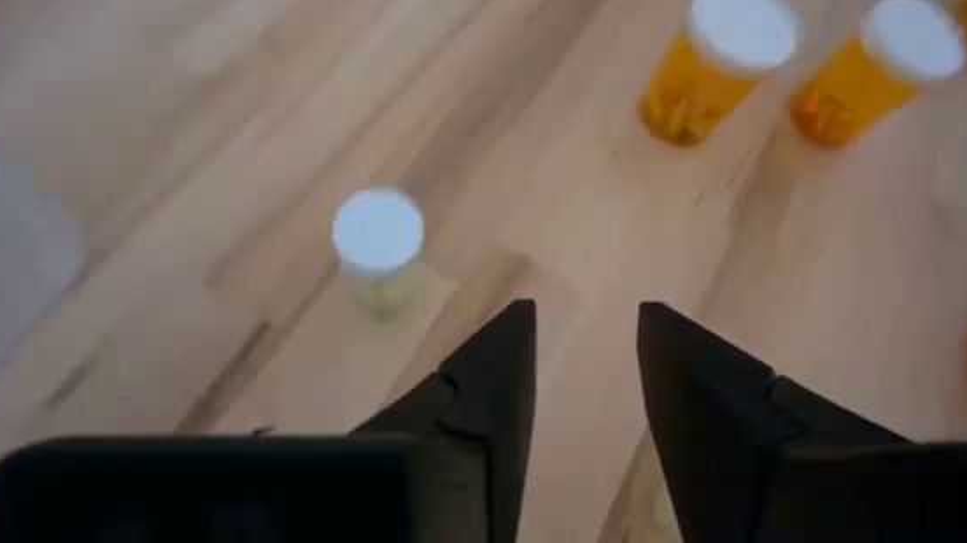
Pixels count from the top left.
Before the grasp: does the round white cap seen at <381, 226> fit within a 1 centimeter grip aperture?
nope

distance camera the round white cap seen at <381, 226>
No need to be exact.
Depth: 17 centimeters.

